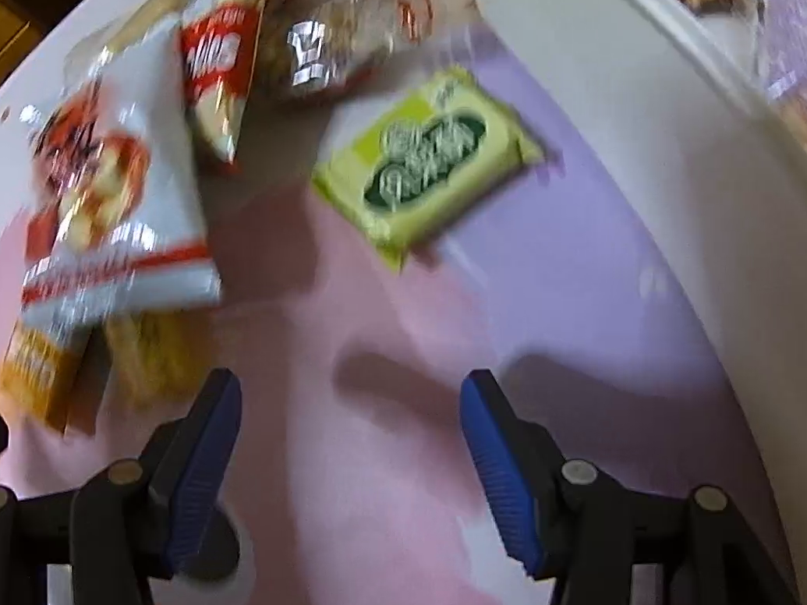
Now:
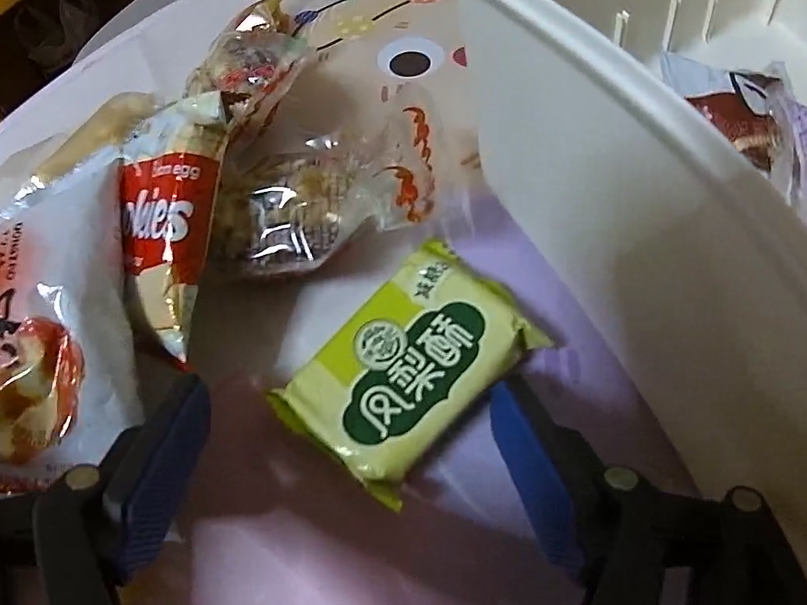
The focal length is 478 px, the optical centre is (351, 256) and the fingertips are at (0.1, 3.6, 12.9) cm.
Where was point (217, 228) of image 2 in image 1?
[260, 61]
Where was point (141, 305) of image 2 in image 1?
[200, 122]
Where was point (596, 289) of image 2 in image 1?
[579, 105]
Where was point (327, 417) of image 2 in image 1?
[353, 191]
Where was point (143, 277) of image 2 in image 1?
[201, 102]
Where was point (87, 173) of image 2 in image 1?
[152, 37]
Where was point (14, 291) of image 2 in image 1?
[95, 122]
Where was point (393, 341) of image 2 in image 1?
[407, 132]
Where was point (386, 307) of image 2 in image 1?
[401, 108]
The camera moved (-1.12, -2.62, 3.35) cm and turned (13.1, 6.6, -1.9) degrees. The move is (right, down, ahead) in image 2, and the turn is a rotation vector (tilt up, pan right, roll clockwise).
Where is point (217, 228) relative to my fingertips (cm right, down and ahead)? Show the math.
In image 1: (260, 61)
Lens distortion: too large to triangulate
Depth ≈ 13.3 cm
Right of the camera ≈ -3.9 cm
Down from the camera ≈ -0.8 cm
Offset = (right, down, depth) − fingertips = (-3.9, -0.8, 13.3) − (0.1, 3.6, 12.9) = (-4.0, -4.4, 0.4) cm
Would closing now pinch that exact spot? no
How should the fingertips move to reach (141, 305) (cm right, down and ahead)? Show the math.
In image 1: (200, 122)
Lens distortion: too large to triangulate
Depth ≈ 11.8 cm
Right of the camera ≈ -5.6 cm
Down from the camera ≈ 1.3 cm
Offset = (right, down, depth) − fingertips = (-5.6, 1.3, 11.8) − (0.1, 3.6, 12.9) = (-5.7, -2.3, -1.1) cm
Would closing now pinch that exact spot? no
